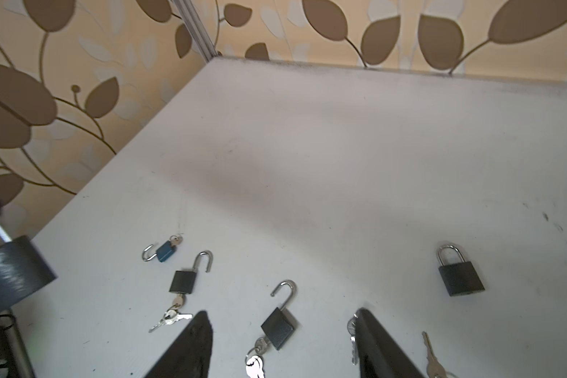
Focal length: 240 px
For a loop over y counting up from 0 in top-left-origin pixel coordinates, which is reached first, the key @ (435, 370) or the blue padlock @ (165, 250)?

the blue padlock

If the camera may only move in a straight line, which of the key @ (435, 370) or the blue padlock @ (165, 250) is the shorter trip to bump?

the key

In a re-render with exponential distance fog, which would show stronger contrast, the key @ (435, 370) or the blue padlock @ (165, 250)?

the key

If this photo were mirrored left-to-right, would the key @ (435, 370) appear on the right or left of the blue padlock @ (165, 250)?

left

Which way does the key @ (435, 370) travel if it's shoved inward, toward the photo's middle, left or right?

left

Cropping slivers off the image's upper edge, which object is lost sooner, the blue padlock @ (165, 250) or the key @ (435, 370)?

the blue padlock

